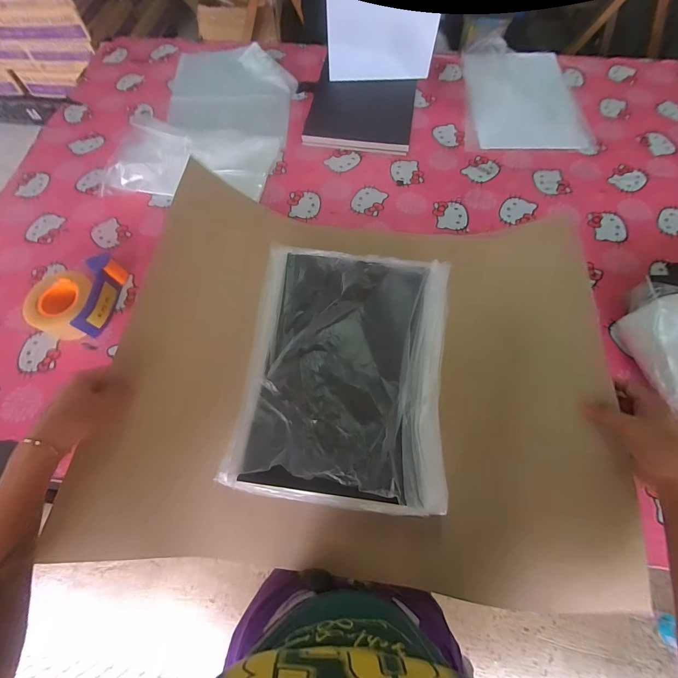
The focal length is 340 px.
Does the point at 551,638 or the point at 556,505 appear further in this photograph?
the point at 551,638

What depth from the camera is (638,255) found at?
69.0 cm

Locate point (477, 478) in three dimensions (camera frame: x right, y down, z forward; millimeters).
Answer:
(207, 209, 514)

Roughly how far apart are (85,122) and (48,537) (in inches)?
40.86

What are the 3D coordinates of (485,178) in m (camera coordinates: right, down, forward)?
(0.339, -0.372, 0.793)

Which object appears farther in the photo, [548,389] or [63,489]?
[548,389]

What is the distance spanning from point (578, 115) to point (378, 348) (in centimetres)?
87.9

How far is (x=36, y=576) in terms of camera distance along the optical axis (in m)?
1.208

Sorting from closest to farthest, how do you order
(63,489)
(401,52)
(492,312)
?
(63,489) → (492,312) → (401,52)

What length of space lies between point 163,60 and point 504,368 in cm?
130.2

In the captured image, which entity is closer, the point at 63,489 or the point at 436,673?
the point at 436,673

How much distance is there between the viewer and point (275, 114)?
90.7 cm

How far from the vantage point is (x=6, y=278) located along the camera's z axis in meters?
0.709

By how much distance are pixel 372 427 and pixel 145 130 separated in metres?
0.891

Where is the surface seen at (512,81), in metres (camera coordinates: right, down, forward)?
(0.459, -0.681, 0.904)

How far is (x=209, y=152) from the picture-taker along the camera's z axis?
0.804 metres

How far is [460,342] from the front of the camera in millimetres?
590

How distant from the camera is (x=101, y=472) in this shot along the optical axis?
1.429ft

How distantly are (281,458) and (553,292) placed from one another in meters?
0.446

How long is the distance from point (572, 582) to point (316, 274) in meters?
0.536

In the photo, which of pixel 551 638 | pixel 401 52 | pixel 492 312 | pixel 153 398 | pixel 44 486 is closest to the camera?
pixel 44 486

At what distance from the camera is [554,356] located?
1.556 ft

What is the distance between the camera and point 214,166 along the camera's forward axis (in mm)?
794
